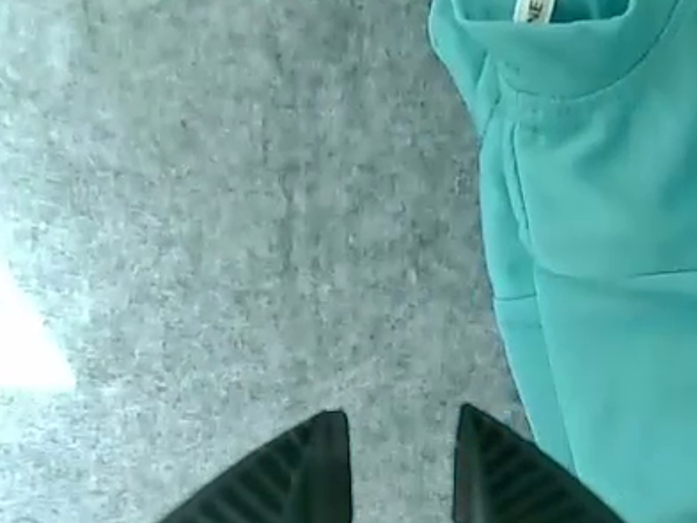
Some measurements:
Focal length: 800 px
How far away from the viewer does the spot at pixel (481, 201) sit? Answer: 22.9 cm
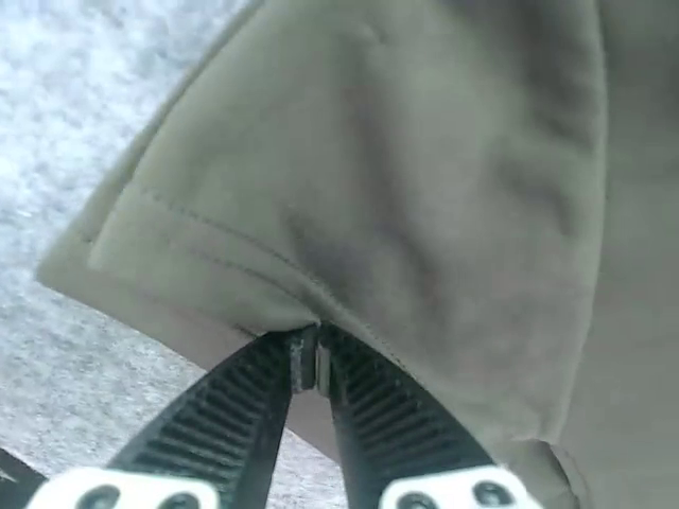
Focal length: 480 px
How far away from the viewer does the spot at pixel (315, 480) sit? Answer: 18.9 cm
